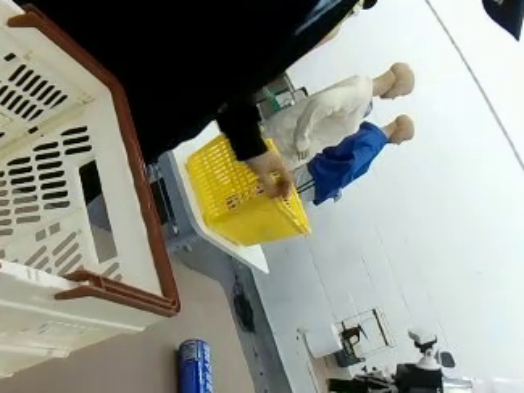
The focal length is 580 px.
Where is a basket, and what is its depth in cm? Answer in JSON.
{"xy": [239, 210], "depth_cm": 134.5}
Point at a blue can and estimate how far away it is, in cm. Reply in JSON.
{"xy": [195, 353], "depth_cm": 94.0}
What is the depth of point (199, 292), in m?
1.177
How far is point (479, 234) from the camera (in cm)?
412.5
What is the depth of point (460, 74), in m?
4.336
